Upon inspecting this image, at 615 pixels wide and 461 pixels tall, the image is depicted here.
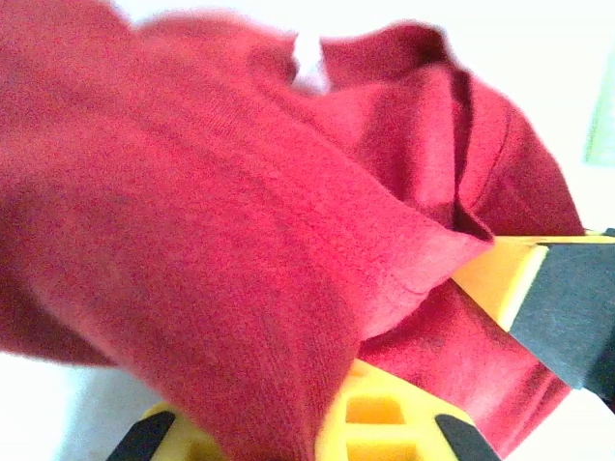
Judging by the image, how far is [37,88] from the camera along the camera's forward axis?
0.324ft

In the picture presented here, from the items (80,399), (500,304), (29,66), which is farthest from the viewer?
(500,304)

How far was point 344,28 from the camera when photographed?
17.1 centimetres

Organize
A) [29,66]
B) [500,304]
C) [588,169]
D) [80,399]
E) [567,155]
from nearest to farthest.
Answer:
[29,66], [80,399], [500,304], [567,155], [588,169]

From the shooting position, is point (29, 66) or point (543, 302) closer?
point (29, 66)

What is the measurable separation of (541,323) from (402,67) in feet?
0.411

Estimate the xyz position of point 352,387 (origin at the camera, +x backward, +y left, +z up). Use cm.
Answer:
(-7.3, -0.9, -3.0)

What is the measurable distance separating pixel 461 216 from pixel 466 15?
15.7cm

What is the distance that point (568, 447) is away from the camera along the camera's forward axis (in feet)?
1.831

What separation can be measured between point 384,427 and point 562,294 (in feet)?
0.368

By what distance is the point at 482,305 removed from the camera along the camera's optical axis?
15.0 cm

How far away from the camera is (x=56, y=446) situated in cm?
12.1

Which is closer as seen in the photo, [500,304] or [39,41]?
[39,41]

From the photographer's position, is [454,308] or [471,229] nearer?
[471,229]

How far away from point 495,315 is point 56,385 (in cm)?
15.6

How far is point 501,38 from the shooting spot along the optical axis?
0.842 ft

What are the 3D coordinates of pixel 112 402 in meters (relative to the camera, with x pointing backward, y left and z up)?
(-0.131, 0.069, -0.061)

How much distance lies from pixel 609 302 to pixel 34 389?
195 millimetres

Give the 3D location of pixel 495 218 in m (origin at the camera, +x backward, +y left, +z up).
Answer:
(-0.158, -0.078, 0.005)

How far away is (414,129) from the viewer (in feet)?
0.454

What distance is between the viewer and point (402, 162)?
0.443 ft

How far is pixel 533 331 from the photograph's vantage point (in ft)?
0.469
